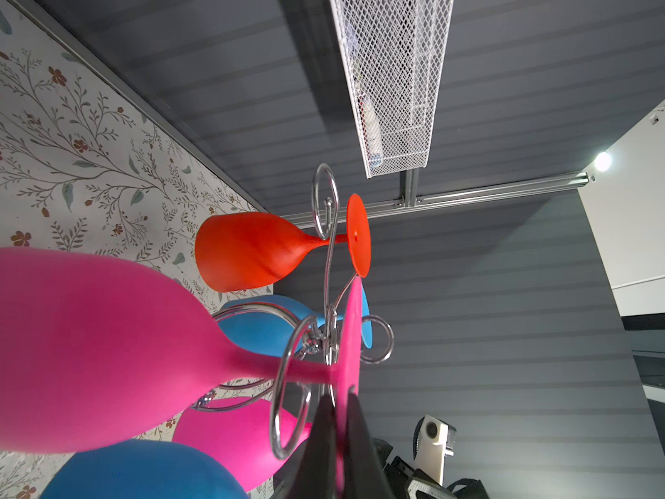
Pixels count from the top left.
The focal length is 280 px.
Query: Depth of the surface at (213,355) from the viewer?
a. 11.8 centimetres b. 7.5 centimetres
Result: a
Query: In terms of depth, which comes first from the camera: the surface at (359,281) or the surface at (482,386)?
a. the surface at (359,281) b. the surface at (482,386)
Result: a
Query: Need the camera-distance difference: the surface at (390,316) minus the surface at (397,139).
a. 342.3 centimetres b. 78.3 centimetres c. 163.7 centimetres d. 37.5 centimetres
Result: d
Query: Determine whether the surface at (284,164) is positioned at a distance of less than 46 centimetres from the camera.
a. No b. Yes
Result: a
Query: How much distance separates the camera from the surface at (466,451)?
a. 70.9 centimetres b. 149.4 centimetres
Result: a
